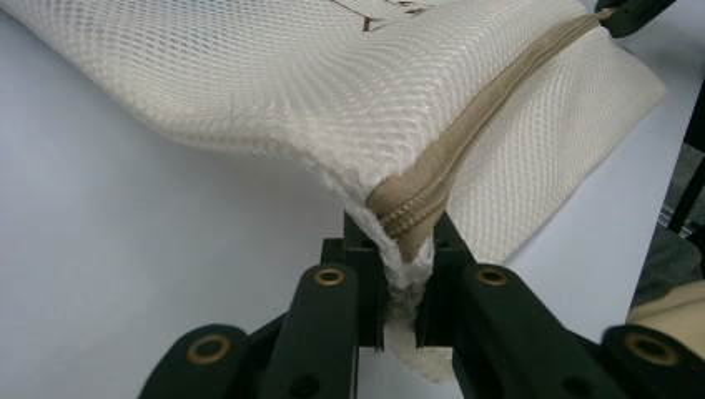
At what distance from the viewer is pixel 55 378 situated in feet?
0.352

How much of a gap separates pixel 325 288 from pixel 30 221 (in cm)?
13.0

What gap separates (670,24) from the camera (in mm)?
336

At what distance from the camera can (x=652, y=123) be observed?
0.251 meters

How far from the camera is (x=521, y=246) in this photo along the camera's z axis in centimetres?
17.6

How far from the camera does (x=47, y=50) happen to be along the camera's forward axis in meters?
0.180

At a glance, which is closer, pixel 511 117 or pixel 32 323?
pixel 32 323

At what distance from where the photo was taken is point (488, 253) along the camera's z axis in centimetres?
16.0

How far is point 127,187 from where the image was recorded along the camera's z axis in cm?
14.6

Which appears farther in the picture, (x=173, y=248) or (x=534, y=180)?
(x=534, y=180)

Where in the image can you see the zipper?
(433, 180)

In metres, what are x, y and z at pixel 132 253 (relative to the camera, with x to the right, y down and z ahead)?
(-0.081, 0.020, 0.132)

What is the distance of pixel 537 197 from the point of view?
17.8 centimetres

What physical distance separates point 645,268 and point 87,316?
0.298 meters

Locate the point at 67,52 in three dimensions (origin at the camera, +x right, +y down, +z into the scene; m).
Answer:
(-0.131, -0.068, 0.164)

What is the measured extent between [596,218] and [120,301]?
228 millimetres

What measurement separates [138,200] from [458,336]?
13.0 centimetres

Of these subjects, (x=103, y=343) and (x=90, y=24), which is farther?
(x=90, y=24)
